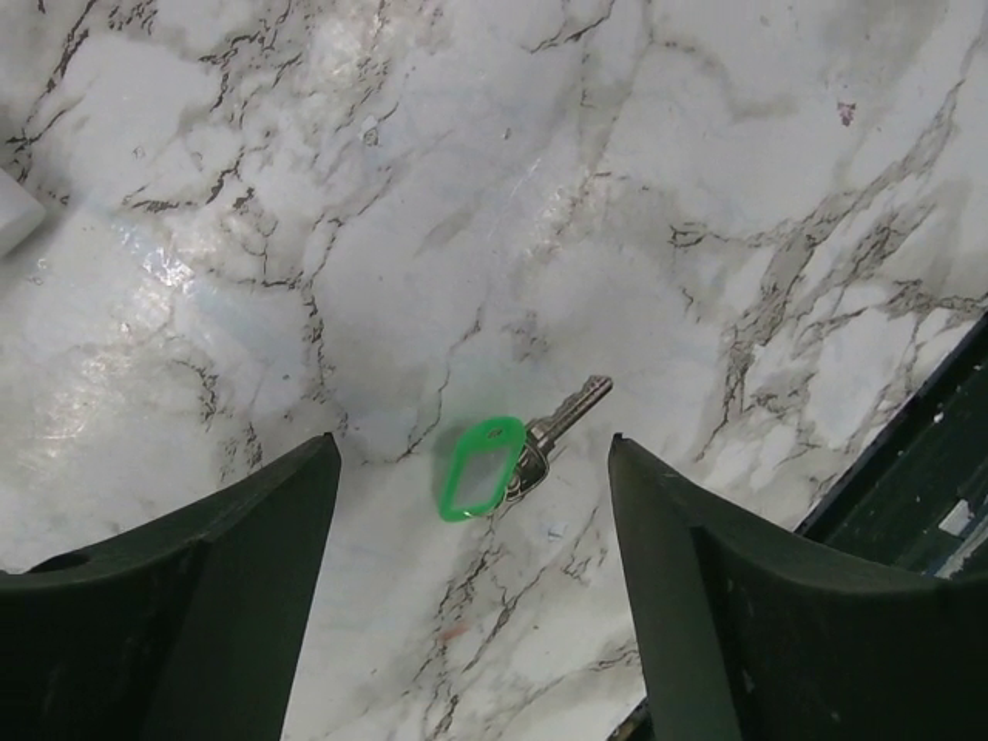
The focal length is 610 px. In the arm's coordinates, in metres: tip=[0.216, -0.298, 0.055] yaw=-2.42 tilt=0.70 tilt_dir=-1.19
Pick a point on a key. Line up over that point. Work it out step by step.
Key: at (482, 466)
Going straight down, the gripper lands at: (441, 409)
Error right in the picture ≈ 0.013 m
Error up in the picture ≈ -0.020 m
Picture right, in the arm's axes = (cos(yaw), sin(yaw)) = (cos(-2.42), sin(-2.42)) = (-0.751, -0.661)
Picture up, in the arm's axes = (-sin(yaw), cos(yaw)) = (0.661, -0.751)
Move = error right × picture right + error up × picture up = 0.013 × (-0.751, -0.661) + (-0.020) × (0.661, -0.751) = (-0.023, 0.006) m
Goal = tip + move = (0.216, -0.298) + (-0.023, 0.006) = (0.193, -0.292) m
Length of the move = √((-0.023)² + 0.006²) = 0.024 m
Lined up before the move (within 0.02 m)? 0.024 ≥ 0.02, so no
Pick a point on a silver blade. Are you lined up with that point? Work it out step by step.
Silver blade: at (575, 406)
Going straight down, the gripper lands at: (441, 409)
Error right in the picture ≈ 0.044 m
Error up in the picture ≈ -0.003 m
Picture right, in the arm's axes = (cos(yaw), sin(yaw)) = (cos(-2.42), sin(-2.42)) = (-0.751, -0.661)
Picture up, in the arm's axes = (-sin(yaw), cos(yaw)) = (0.661, -0.751)
Move = error right × picture right + error up × picture up = 0.044 × (-0.751, -0.661) + (-0.003) × (0.661, -0.751) = (-0.035, -0.027) m
Goal = tip + move = (0.216, -0.298) + (-0.035, -0.027) = (0.181, -0.325) m
Length of the move = √((-0.035)² + (-0.027)²) = 0.044 m
Lined up (within 0.02 m)? 0.044 ≥ 0.02, so no
